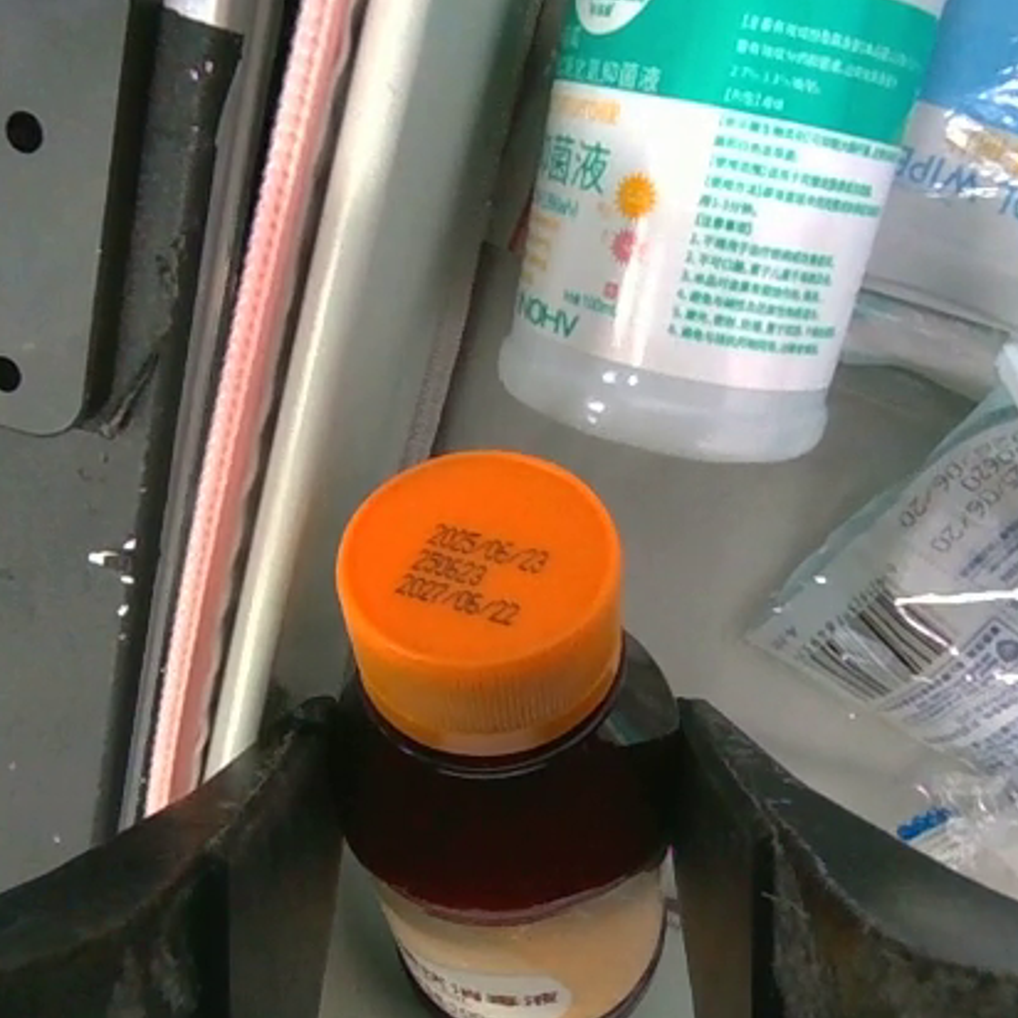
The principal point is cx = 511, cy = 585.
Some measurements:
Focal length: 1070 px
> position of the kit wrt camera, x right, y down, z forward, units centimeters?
(4.8, -0.8, 18.7)
